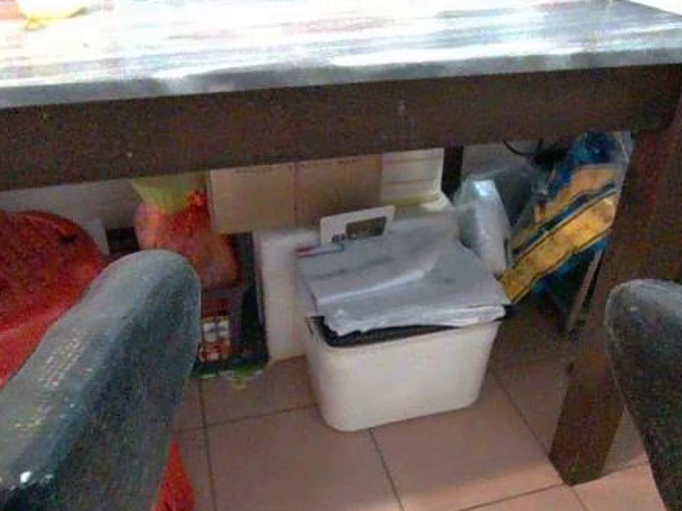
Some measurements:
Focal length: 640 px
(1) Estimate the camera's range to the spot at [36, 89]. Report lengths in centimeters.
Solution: Approx. 45.6 cm.
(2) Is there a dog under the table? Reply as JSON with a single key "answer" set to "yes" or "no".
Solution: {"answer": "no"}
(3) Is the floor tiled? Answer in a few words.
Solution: Yes, it is tiled.
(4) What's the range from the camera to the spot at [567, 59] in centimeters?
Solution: Approx. 55.5 cm.
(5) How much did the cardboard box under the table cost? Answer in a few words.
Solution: Can't tell from the photo.
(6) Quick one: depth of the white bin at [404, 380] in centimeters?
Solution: Approx. 106.1 cm.
